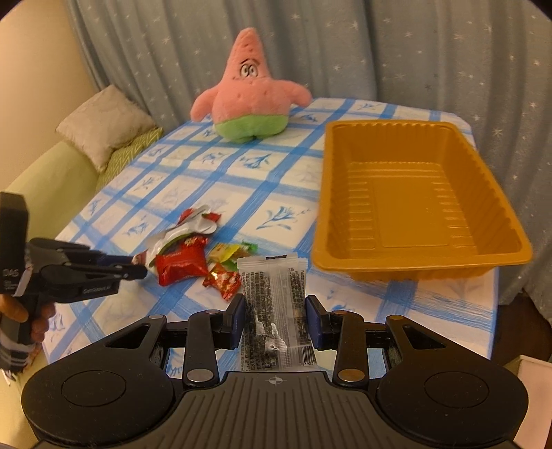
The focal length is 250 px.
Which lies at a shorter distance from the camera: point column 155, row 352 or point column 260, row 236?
point column 155, row 352
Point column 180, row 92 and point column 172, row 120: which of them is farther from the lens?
point column 172, row 120
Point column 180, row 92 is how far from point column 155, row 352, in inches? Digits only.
46.6
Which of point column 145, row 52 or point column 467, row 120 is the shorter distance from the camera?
point column 467, row 120
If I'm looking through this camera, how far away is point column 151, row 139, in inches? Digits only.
40.9
